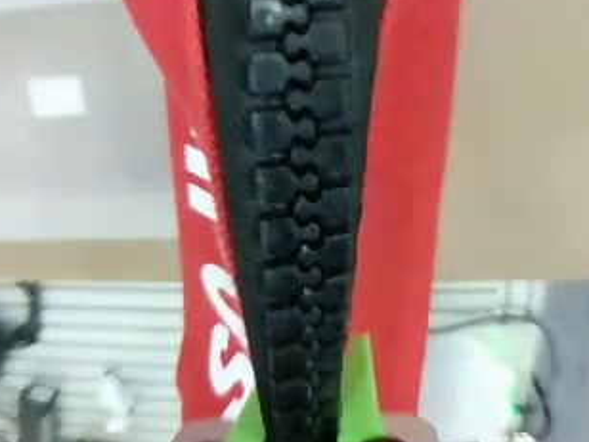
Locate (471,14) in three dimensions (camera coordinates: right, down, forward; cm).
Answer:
(14.9, -17.3, 55.3)

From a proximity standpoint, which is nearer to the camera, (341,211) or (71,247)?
(341,211)

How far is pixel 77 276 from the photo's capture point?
69.8cm

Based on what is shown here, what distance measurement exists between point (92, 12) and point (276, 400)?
1.739 ft

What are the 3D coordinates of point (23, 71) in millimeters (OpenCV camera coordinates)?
(-248, -134, 592)

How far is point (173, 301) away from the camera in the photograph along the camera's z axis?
0.874 m

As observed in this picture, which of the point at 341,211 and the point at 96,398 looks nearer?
the point at 341,211

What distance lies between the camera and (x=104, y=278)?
0.696 metres

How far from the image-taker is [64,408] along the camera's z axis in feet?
3.156

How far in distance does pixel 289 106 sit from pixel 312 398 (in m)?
0.050

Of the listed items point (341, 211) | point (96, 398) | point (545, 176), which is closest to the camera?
point (341, 211)

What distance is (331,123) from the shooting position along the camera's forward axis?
86mm

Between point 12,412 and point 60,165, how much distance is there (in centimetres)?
50.7

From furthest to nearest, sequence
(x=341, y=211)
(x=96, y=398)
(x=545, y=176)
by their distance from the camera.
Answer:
(x=96, y=398) → (x=545, y=176) → (x=341, y=211)

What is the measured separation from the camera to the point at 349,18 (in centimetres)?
8.1

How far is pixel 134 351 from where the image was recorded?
911 mm

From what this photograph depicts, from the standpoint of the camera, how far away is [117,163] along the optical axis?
24.86 inches

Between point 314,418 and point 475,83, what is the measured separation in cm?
51.5

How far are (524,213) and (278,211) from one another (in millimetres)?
588

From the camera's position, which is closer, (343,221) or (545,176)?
(343,221)

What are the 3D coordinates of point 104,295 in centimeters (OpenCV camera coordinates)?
(-24.7, 9.8, 87.6)

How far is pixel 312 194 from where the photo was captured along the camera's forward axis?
91 mm

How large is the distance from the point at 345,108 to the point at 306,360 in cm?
4.1
